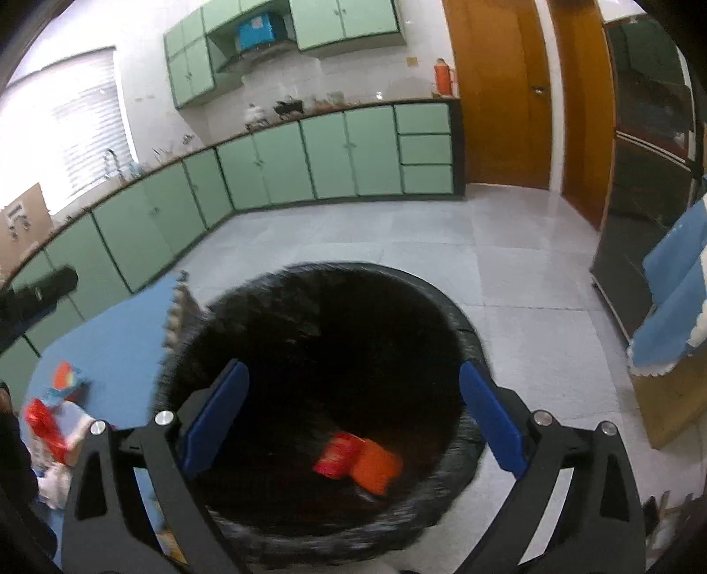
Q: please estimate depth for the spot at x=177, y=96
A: 1755 mm
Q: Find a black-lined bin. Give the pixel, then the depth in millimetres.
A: x=460, y=327, 220 mm
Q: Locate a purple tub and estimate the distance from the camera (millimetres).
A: Not in this picture
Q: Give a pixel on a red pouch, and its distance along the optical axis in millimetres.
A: x=334, y=455, 349 mm
